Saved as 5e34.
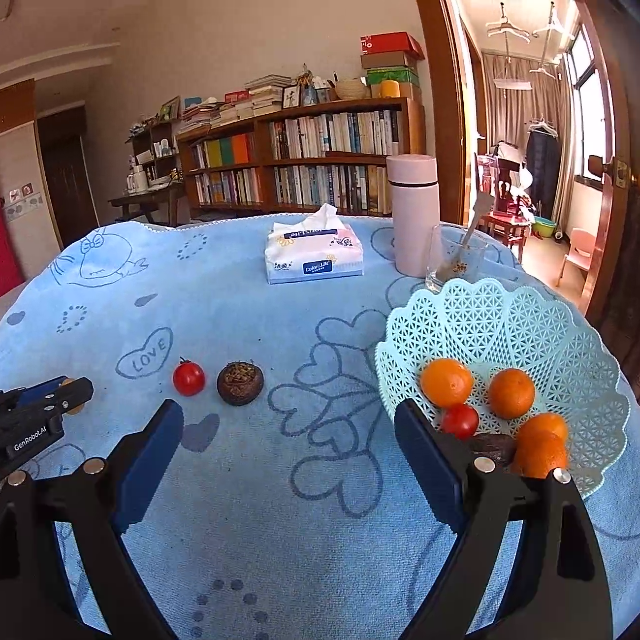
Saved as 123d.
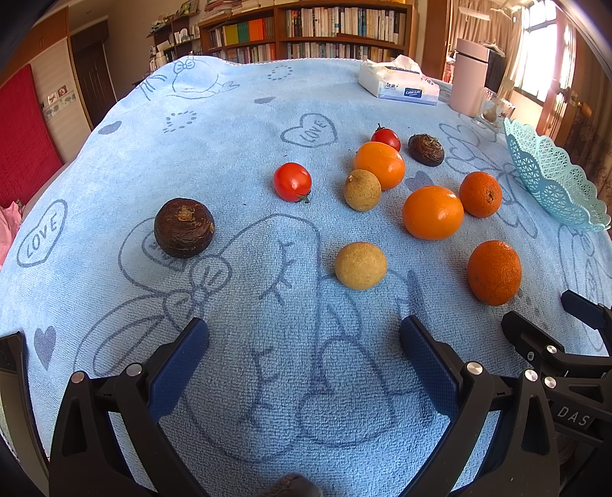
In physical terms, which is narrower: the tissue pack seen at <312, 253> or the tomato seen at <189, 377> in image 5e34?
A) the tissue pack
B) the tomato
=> B
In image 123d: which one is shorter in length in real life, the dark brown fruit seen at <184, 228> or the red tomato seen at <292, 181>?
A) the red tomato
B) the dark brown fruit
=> A
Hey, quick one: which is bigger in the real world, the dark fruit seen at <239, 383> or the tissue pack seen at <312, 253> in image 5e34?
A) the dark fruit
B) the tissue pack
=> B
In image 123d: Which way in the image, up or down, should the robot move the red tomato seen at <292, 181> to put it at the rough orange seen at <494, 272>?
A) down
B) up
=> A
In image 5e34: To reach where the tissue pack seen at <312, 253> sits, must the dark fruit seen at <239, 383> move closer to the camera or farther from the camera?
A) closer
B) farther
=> B
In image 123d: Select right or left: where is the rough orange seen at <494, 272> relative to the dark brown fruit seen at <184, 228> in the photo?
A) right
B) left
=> A
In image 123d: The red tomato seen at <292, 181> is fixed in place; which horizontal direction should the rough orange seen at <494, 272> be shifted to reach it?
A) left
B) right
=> A
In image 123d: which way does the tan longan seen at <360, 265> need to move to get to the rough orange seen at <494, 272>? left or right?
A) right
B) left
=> A
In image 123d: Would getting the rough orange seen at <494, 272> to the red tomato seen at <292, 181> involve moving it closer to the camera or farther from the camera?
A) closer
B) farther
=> B
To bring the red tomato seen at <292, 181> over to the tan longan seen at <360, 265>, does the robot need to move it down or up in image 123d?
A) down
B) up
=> A
